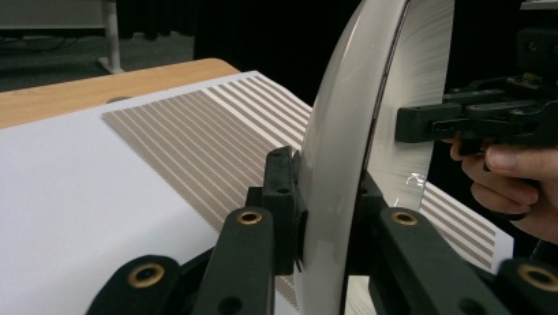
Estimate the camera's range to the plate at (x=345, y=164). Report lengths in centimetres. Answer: Roughly 7.2 cm.
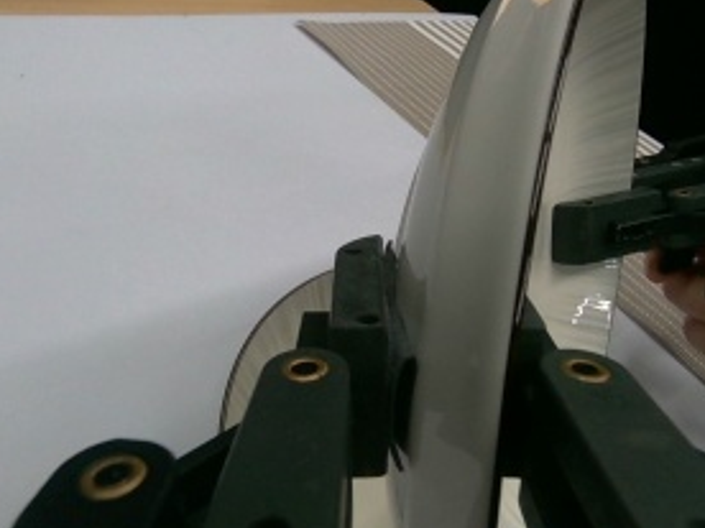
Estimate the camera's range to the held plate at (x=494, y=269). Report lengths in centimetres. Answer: Roughly 7.2 cm.
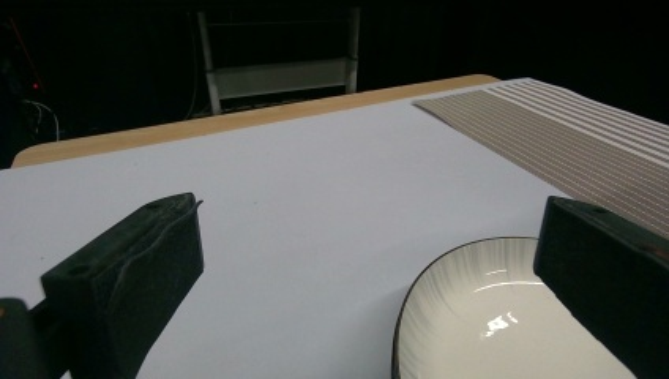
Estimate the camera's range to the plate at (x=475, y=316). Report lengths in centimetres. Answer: Roughly 20.9 cm.
